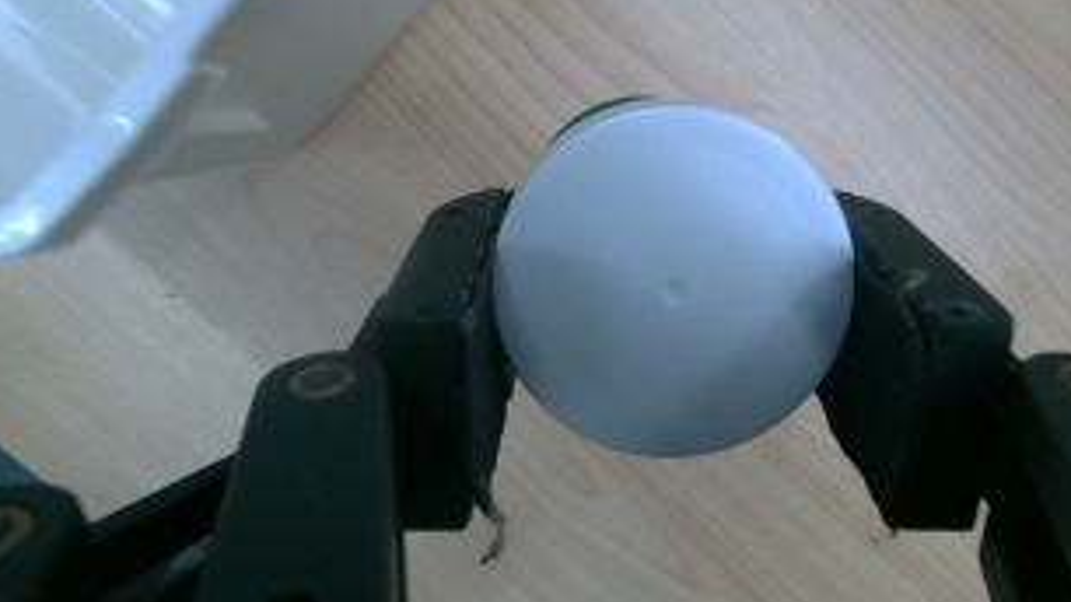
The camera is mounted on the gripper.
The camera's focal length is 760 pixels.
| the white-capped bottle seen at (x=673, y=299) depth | 83 mm |
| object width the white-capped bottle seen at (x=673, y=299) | 40 mm |
